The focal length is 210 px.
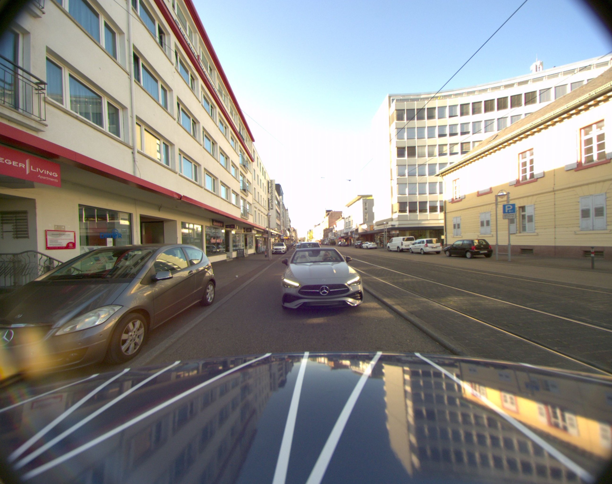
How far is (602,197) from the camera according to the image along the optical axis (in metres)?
11.8

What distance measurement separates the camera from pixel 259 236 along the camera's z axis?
3898 cm

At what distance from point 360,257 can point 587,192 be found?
556 inches

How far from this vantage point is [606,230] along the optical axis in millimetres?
11658

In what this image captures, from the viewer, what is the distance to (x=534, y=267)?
448 inches

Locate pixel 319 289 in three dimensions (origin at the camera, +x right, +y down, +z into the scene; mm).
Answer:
(243, 899, 4257)

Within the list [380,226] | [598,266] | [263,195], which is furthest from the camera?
[380,226]

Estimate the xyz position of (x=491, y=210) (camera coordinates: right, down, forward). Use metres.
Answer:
(16.05, -2.97, 18.73)

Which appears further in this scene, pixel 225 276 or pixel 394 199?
pixel 394 199

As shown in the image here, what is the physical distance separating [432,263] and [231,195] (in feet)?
57.8

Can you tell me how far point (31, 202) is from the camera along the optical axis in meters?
5.16

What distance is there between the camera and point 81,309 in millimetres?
2667

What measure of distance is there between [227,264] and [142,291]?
14.2m

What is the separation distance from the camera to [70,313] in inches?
102

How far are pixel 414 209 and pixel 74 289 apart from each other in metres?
41.2

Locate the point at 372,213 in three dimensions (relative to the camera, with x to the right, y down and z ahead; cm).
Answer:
(1753, -835, 5748)

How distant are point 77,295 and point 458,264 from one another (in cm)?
1665

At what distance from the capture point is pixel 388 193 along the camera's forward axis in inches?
1597

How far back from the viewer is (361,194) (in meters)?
61.8

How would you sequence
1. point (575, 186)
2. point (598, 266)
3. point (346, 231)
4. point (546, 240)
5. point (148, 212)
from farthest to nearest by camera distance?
point (346, 231)
point (546, 240)
point (575, 186)
point (598, 266)
point (148, 212)

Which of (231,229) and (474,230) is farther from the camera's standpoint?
(474,230)

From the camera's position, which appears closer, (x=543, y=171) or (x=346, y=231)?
(x=543, y=171)

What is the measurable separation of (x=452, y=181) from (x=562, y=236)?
11536mm
